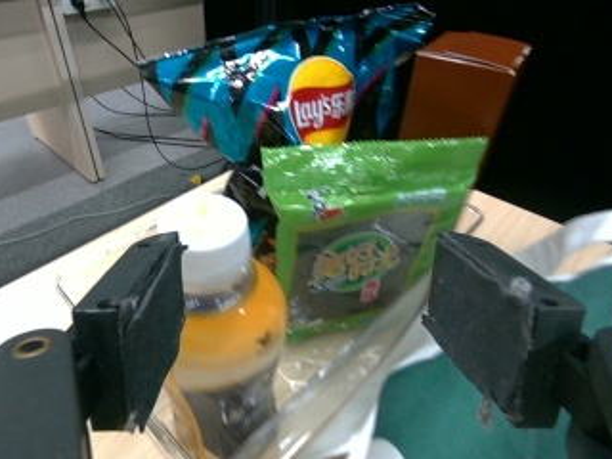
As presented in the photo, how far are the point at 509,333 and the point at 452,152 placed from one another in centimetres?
15.9

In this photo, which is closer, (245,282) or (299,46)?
(245,282)

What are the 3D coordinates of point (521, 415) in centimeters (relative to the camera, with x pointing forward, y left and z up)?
(7.5, -3.7, -3.3)

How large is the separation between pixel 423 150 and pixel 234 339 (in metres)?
0.136

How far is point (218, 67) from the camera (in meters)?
0.214

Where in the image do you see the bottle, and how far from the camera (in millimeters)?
(228, 324), 141 millimeters

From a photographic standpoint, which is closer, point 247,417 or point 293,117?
point 247,417

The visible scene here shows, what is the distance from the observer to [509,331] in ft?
0.247

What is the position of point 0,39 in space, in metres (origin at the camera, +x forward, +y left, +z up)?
(1.107, 0.865, 0.540)

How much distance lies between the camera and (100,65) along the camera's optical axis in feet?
4.438

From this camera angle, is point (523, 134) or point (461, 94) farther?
point (523, 134)

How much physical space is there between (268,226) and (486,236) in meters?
0.259

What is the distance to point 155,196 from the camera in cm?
152.9

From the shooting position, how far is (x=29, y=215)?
1.380 meters

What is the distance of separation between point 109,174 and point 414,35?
1.596 m

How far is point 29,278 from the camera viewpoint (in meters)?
0.329

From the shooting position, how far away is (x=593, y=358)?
0.212 ft

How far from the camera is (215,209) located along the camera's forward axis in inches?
5.42
